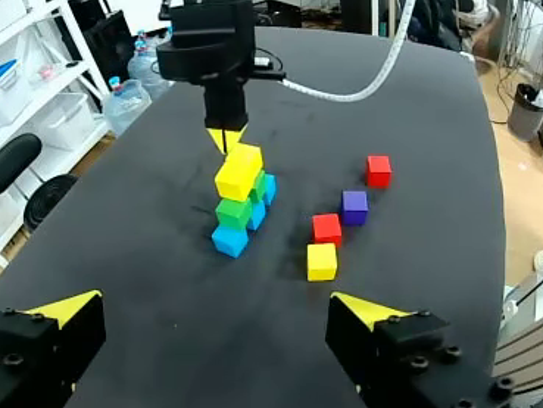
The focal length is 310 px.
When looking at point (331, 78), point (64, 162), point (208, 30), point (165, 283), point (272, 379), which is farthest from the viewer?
point (64, 162)

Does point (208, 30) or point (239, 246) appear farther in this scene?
point (239, 246)

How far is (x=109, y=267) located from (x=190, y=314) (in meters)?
0.138

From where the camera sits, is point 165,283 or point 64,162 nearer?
point 165,283

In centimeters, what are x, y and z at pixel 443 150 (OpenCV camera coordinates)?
(28.4, -7.9, 44.4)

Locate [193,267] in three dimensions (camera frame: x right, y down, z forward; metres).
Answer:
(-0.093, 0.078, 0.365)

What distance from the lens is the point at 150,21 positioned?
2164mm

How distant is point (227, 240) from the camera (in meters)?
0.350

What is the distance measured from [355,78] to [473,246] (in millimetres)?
403

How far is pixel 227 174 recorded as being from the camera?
0.332 metres

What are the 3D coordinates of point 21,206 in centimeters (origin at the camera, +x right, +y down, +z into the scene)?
(-128.8, 3.8, 123.0)

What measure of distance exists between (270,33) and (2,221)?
5.038 ft

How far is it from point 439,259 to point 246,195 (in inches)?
9.80

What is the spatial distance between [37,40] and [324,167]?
2007mm

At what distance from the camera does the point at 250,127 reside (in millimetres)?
520

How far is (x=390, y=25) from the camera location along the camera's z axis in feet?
7.396

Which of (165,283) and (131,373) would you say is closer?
(131,373)

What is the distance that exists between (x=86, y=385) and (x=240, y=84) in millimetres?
386

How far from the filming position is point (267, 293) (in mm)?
338

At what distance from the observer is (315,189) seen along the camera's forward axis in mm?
424

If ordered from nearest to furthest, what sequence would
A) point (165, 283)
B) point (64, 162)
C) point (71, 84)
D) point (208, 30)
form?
point (208, 30), point (165, 283), point (64, 162), point (71, 84)

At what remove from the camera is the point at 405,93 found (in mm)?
542

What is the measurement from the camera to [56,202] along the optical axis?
102.1 cm
